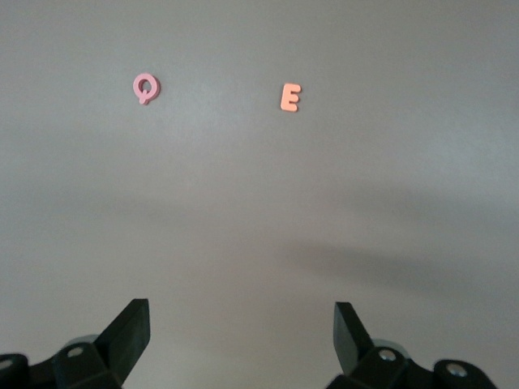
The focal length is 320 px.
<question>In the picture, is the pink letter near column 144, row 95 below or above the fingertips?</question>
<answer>above</answer>
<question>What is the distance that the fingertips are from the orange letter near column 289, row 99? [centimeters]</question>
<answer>29.6 cm</answer>
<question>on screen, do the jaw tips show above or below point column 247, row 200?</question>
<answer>below</answer>
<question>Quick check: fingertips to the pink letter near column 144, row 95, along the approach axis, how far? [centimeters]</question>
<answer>26.2 cm</answer>
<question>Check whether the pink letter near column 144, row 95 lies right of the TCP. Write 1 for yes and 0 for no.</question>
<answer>0</answer>
